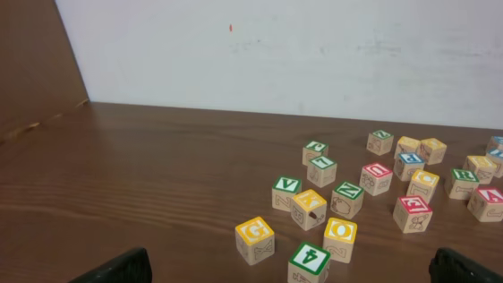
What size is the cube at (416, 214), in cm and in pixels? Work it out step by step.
Real size ≈ 4.2 cm
Edges: (393, 214), (431, 214)
Size in pixels = 431 - 393 = 38 px
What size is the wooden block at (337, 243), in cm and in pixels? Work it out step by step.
Real size ≈ 4.0 cm
Edges: (334, 260), (343, 221)
Size in pixels = √((343 - 334)² + (260 - 221)²) = 40 px
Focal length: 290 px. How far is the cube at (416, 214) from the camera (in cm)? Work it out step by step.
Depth = focal length · real size / size in pixels = 290 · 4.2 / 38 = 32.1 cm
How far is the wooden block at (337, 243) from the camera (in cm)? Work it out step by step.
Depth = focal length · real size / size in pixels = 290 · 4.0 / 40 = 29.0 cm
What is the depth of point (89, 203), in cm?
36.5
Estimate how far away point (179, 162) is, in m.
0.452
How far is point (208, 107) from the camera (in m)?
0.639
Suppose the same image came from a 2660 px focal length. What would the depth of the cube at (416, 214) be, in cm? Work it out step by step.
Depth = focal length · real size / size in pixels = 2660 · 4.2 / 38 = 294.0 cm
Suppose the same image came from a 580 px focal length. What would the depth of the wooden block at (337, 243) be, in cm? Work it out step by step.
Depth = focal length · real size / size in pixels = 580 · 4.0 / 40 = 58.0 cm
